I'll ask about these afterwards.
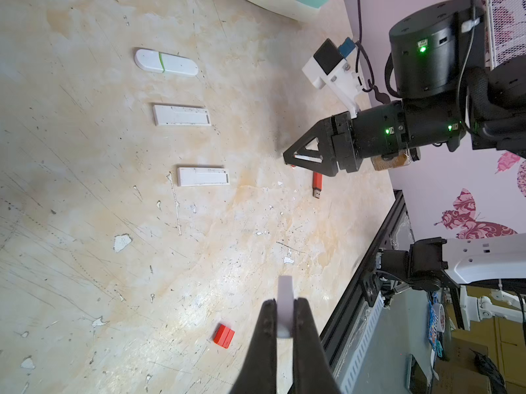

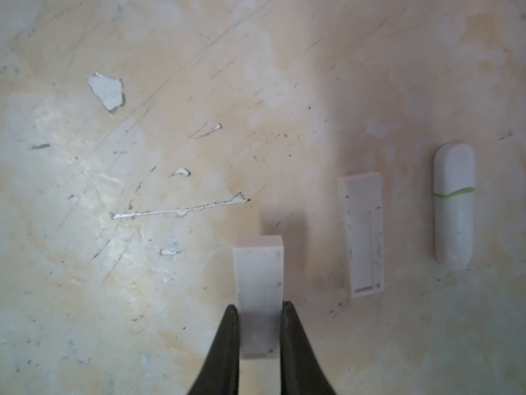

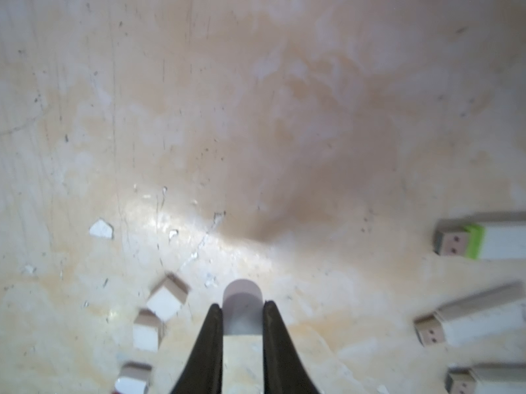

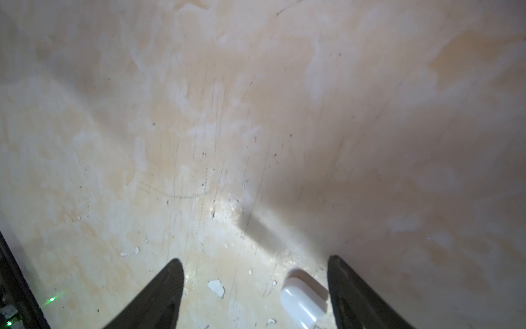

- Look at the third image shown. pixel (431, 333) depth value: 13.9cm
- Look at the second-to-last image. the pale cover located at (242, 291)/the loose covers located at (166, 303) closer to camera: the pale cover
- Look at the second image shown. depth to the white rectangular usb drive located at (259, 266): 8.4cm
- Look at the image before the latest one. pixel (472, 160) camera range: 11.4cm
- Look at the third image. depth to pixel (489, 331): 13.6cm
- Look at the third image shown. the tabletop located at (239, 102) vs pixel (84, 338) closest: the tabletop located at (239, 102)
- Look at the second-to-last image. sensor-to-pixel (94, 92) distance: 9.4cm
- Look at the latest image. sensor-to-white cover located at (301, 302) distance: 10.5cm
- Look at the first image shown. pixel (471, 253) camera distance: 34.3cm
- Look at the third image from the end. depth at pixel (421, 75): 10.3cm
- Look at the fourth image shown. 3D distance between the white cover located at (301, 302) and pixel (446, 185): 8.5cm
